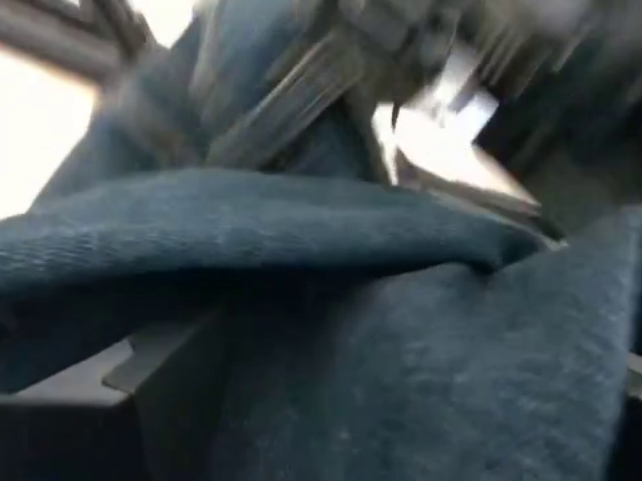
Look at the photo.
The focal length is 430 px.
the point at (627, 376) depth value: 2.5 inches.
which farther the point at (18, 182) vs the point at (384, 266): The point at (18, 182).
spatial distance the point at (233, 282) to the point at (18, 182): 8.0 inches.
